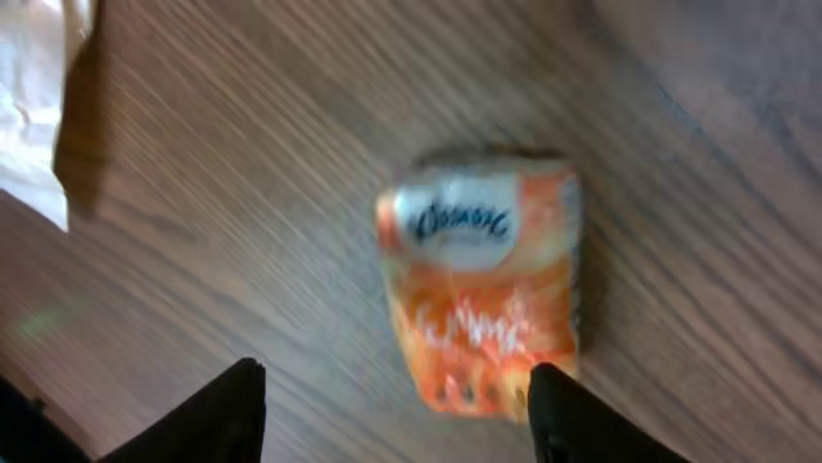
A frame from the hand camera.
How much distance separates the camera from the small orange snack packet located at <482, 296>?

Around 115 mm.

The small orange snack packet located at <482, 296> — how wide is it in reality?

Around 53 mm.

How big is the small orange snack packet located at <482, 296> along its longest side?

Around 82 mm.

